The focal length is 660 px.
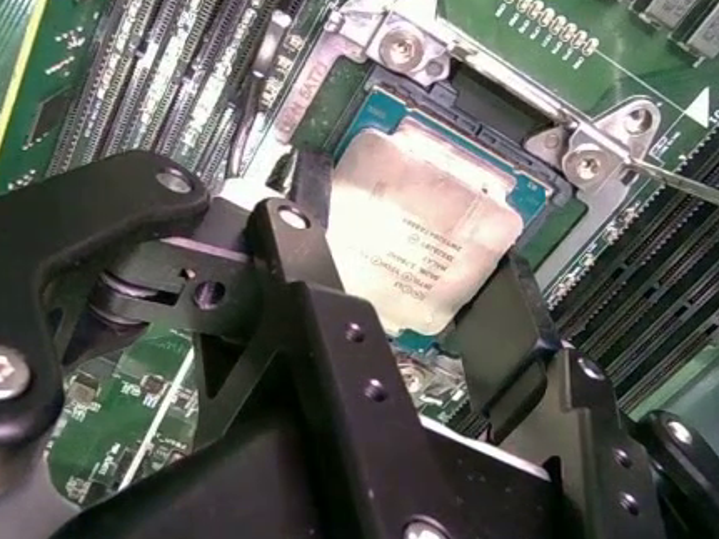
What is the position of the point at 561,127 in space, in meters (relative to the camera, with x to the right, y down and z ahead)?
(0.042, -0.030, 0.139)

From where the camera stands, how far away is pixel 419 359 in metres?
0.17

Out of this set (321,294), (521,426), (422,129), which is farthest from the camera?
(422,129)

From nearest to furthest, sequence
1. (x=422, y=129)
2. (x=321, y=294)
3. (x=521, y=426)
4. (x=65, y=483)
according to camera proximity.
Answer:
(x=321, y=294)
(x=521, y=426)
(x=422, y=129)
(x=65, y=483)

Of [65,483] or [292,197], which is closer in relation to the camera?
[292,197]

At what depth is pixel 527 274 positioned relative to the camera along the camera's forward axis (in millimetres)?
146

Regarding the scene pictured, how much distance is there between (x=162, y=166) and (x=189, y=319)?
0.03 meters

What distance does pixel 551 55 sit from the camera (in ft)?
0.44

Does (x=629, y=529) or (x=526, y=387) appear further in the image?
(x=526, y=387)

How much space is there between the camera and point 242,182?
124 millimetres

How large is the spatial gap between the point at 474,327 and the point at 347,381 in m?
0.08

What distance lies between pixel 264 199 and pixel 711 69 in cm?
9.6

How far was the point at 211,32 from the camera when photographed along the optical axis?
133 millimetres

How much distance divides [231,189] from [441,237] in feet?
0.16

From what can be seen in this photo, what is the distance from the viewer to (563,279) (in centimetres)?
16.1

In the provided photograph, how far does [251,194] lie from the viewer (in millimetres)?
122

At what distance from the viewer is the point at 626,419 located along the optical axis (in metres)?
0.12

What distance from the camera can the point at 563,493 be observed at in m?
0.09

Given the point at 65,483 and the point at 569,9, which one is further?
the point at 65,483

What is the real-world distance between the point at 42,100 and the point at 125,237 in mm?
49

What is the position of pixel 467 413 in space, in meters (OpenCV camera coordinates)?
(0.031, 0.040, 0.186)

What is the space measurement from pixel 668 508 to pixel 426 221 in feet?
0.23

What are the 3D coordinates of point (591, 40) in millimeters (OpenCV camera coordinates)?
(47, -46, 133)
